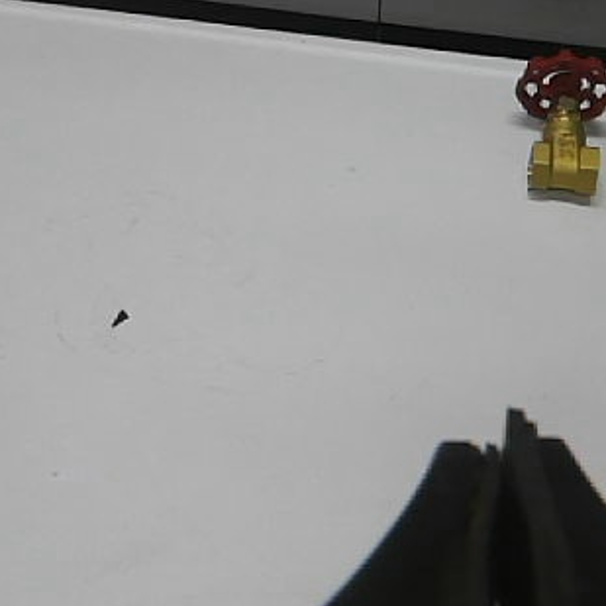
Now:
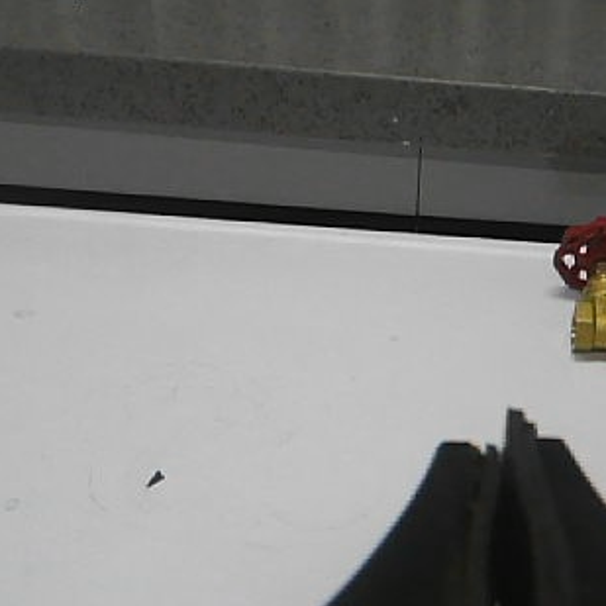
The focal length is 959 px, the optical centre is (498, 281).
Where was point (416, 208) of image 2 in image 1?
[377, 15]
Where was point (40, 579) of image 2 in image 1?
[16, 420]
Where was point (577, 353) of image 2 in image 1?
[532, 192]
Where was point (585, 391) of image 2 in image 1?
[538, 234]
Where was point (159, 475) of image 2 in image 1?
[123, 314]
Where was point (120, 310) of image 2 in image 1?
[73, 129]
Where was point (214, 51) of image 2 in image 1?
out of view
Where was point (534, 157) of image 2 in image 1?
out of view
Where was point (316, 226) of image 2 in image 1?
[273, 32]
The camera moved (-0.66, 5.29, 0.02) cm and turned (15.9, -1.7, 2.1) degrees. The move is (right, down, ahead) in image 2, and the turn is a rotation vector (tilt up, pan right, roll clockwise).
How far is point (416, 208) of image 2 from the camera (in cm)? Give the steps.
In image 1: (377, 15)
Lens distortion: small
Without the rotation = (377, 15) rotated by (-15.9, 1.7, -2.1) degrees = (405, 292)
Parallax in y = 292 - 208 = 84 px
Pixels from centre = 292 - 281 = 11 px
Depth = (focal length · move down - pixels from centre · move ahead) / parallax = (959 · 5.29 - 11 · 0.02) / 84 = (5073.11 - 0.22) / 84 = 5072.89 / 84 = 60.4 cm
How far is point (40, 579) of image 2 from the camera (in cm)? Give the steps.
In image 1: (16, 420)
Lens distortion: small
Without the rotation = (16, 420) rotated by (-15.9, 1.7, -2.1) degrees = (22, 726)
Parallax in y = 726 - 579 = 147 px
Pixels from centre = 726 - 281 = 445 px
Depth = (focal length · move down - pixels from centre · move ahead) / parallax = (959 · 5.29 - 445 · 0.02) / 147 = (5073.11 - 8.9) / 147 = 5064.21 / 147 = 34.5 cm
